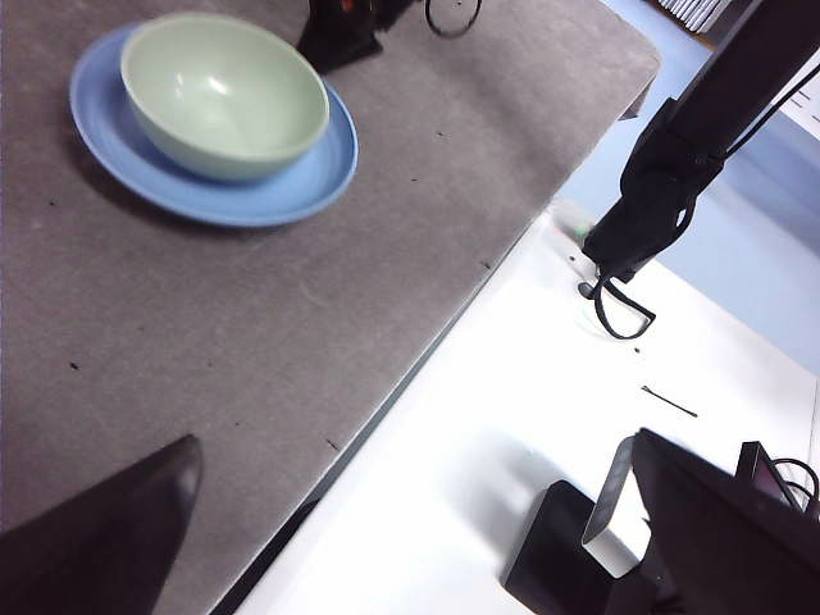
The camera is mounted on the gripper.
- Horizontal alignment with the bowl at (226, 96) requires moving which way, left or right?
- Left
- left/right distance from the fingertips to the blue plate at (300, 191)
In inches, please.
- Left 3.8 inches
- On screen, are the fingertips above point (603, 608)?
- Yes
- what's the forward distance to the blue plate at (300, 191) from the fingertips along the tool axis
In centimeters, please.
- 36.6 centimeters
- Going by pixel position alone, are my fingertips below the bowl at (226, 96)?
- Yes
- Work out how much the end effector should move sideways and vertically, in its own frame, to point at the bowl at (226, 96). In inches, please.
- Left 6.4 inches; up 2.6 inches
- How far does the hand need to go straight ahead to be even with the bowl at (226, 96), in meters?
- 0.411 meters
